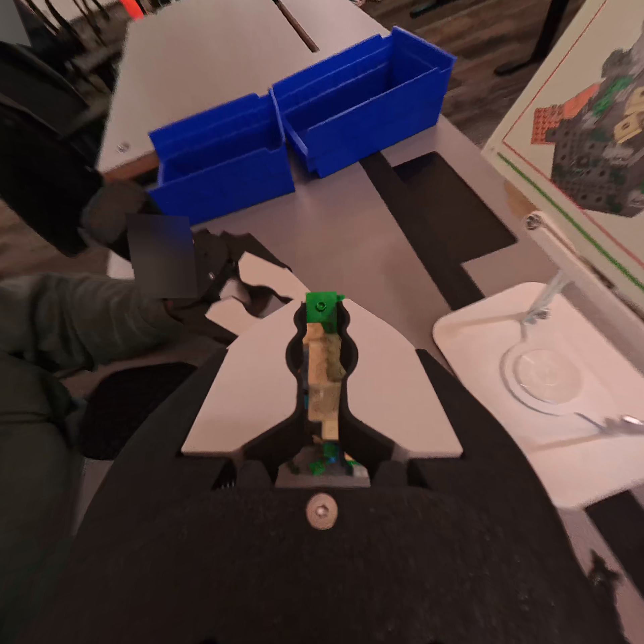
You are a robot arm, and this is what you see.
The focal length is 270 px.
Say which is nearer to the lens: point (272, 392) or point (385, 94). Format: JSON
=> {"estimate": "point (272, 392)"}
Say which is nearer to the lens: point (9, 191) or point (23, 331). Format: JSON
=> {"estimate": "point (23, 331)"}
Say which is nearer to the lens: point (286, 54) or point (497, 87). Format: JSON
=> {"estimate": "point (286, 54)"}
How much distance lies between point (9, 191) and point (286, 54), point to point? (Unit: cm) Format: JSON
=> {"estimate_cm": 104.1}
